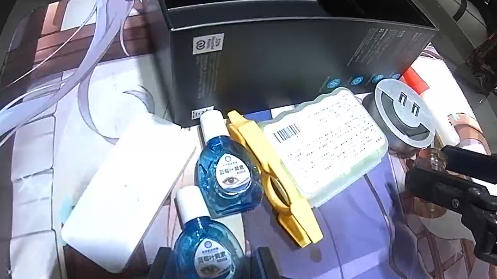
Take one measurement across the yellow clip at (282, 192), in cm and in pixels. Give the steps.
True size ≈ 7.6 cm
Endpoints: (238, 112), (310, 243)
Apparent size = √((310 − 238)² + (243 − 112)²) = 149 px
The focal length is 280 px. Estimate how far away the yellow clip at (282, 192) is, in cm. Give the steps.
Distance = focal length × true size ÷ apparent size = 280 × 7.6 ÷ 149 = 14.3 cm
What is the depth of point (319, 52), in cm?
12.9
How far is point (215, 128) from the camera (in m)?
0.150
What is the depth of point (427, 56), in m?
0.225
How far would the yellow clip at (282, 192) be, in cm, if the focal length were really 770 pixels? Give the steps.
Distance = focal length × true size ÷ apparent size = 770 × 7.6 ÷ 149 = 39.3 cm
